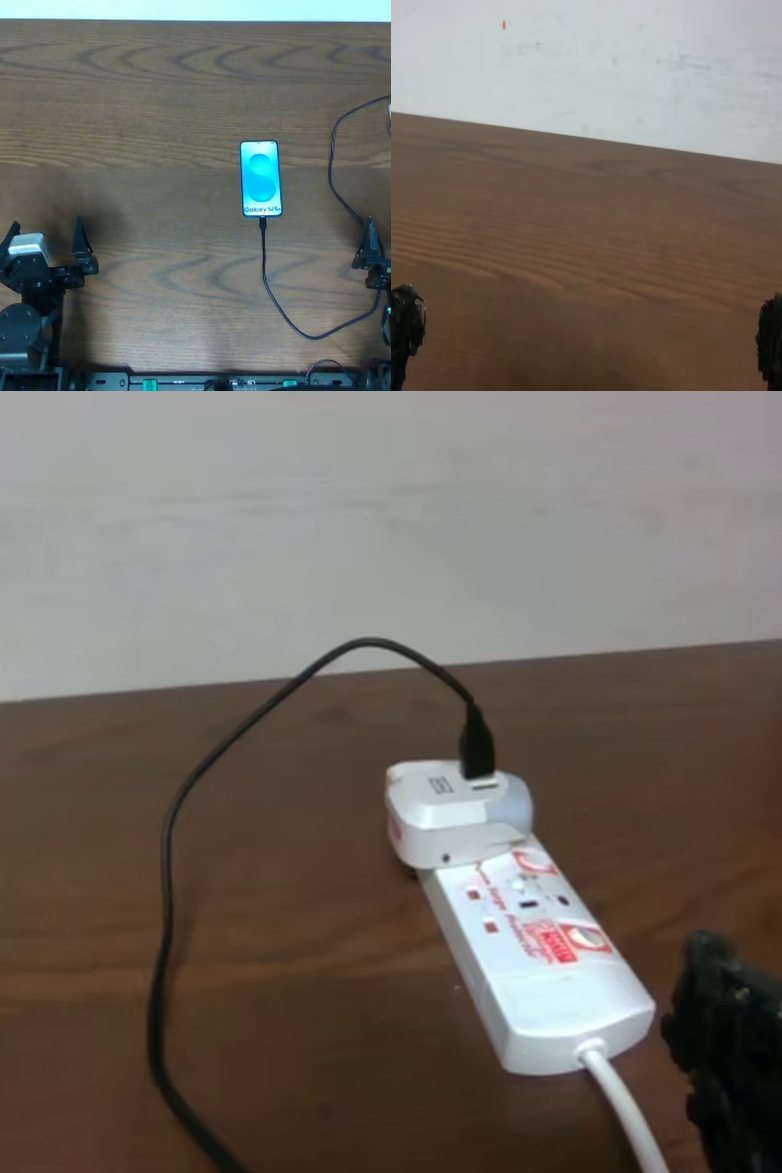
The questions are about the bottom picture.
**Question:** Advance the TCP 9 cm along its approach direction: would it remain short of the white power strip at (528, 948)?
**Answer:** Yes.

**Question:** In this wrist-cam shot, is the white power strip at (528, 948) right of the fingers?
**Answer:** Yes.

